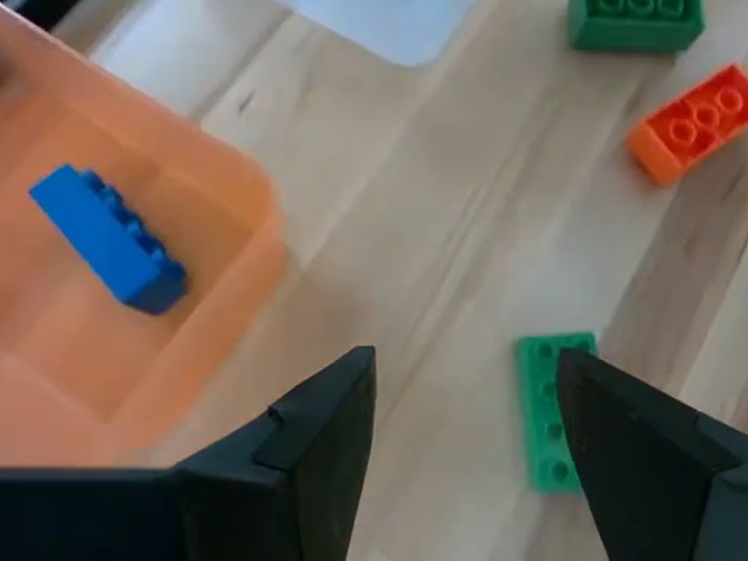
Along the gripper's forward direction, how far do the fingertips have left to the blue block @ 111,239 (cm)? Answer: 9.9
Would you say the blue block @ 111,239 is left or right of the gripper? Answer: left
Is the orange bin @ 225,234 located on the left relative to the gripper in this image? Answer: Yes
How much reach is still needed along the approach axis to get level with the orange bin @ 225,234 (cm)? Answer: 13.4
